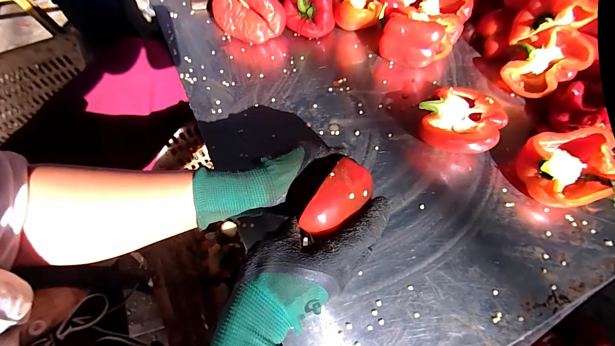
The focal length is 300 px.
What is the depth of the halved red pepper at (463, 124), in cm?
41.0
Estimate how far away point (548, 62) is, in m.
0.429
